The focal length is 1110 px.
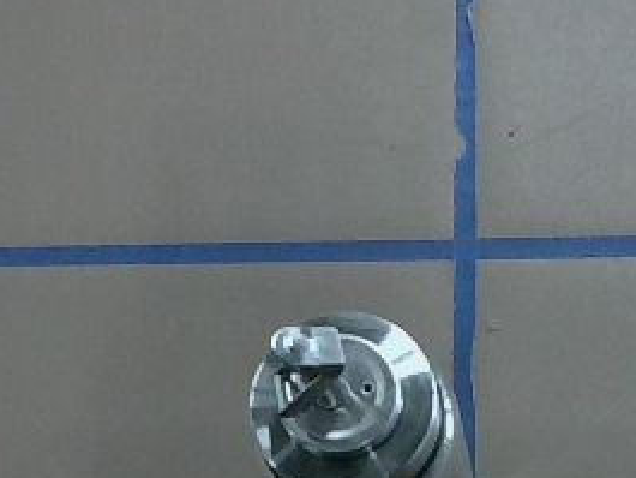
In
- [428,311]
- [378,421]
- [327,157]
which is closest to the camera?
[378,421]

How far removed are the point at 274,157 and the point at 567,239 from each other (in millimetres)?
140

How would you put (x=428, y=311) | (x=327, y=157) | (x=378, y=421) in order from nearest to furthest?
(x=378, y=421) < (x=428, y=311) < (x=327, y=157)

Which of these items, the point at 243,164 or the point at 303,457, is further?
the point at 243,164

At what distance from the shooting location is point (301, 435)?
28.7 centimetres

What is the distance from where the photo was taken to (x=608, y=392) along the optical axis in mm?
451

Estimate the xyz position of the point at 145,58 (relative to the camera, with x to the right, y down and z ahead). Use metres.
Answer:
(-0.085, -0.089, 0.554)

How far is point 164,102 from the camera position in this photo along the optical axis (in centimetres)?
54.2

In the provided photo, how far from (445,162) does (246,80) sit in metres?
0.107

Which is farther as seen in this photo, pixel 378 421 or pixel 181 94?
pixel 181 94

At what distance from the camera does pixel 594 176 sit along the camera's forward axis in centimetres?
49.2

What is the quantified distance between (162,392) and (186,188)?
0.099 meters

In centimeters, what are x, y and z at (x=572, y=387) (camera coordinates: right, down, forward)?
(10.5, 6.1, 45.4)

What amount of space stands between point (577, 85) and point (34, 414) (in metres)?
0.286

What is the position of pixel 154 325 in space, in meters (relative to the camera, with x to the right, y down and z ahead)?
(-0.072, 0.038, 0.493)

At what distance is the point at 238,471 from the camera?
459 millimetres

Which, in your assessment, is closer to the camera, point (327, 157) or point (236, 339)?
point (236, 339)

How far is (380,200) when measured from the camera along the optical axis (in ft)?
1.649

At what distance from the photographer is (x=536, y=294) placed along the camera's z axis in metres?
0.473

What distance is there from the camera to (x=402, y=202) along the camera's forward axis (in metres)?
0.501

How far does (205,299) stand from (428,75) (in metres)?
0.149

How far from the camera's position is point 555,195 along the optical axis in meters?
0.491
